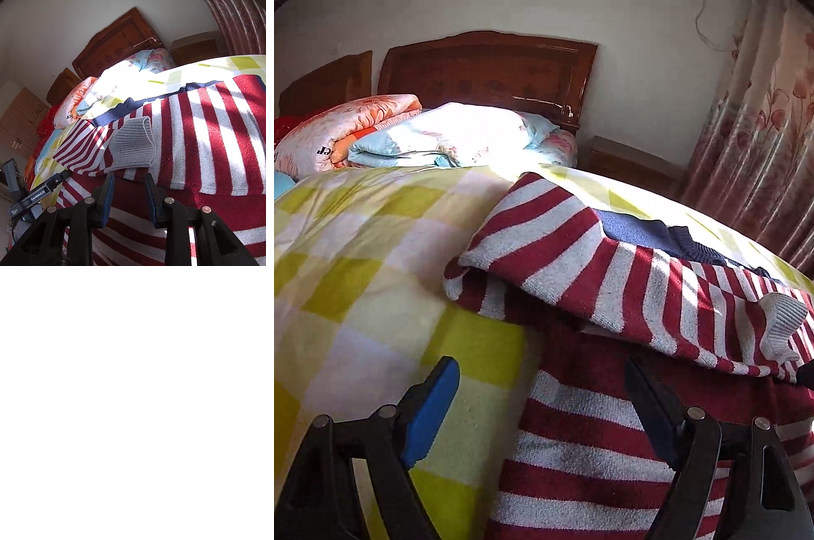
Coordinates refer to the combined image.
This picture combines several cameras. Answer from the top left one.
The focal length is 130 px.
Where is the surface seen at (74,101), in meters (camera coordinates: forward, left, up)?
(1.137, 0.576, 0.322)

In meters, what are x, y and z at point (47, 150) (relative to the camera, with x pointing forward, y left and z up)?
(1.088, 0.897, -0.167)

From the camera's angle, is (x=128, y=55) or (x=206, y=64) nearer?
(x=206, y=64)

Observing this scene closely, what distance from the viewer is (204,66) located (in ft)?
0.69

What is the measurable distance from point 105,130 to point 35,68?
3.38 m

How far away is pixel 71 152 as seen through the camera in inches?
11.11

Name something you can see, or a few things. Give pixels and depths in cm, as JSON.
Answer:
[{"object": "grey ribbed cuff", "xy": [131, 145], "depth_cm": 16.6}, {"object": "navy collar", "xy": [111, 114], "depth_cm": 31.3}, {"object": "nightstand", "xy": [195, 49], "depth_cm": 86.3}]

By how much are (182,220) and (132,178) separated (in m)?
0.10

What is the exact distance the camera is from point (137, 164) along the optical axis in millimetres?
152

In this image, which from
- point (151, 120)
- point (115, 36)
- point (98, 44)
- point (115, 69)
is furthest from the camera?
point (98, 44)

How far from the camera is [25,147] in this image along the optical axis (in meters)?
2.96

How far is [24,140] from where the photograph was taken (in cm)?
294.5

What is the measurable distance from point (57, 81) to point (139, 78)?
2.31m

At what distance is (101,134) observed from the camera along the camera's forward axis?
10.02 inches

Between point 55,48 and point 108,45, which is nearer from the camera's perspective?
point 108,45

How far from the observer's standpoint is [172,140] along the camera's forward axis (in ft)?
0.48

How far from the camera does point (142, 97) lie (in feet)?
0.90

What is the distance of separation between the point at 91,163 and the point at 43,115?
4.48m
